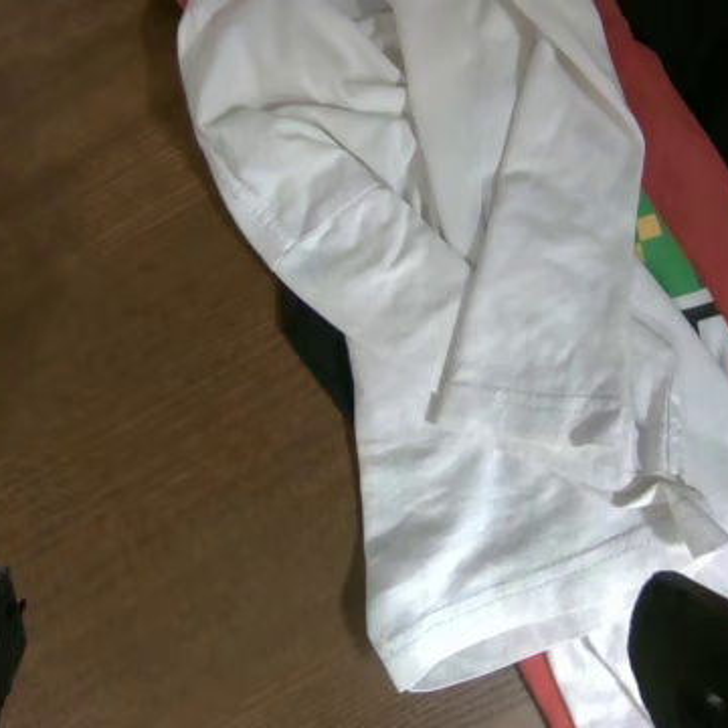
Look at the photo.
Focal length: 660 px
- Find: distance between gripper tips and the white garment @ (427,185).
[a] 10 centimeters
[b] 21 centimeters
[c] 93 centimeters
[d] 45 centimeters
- [b] 21 centimeters
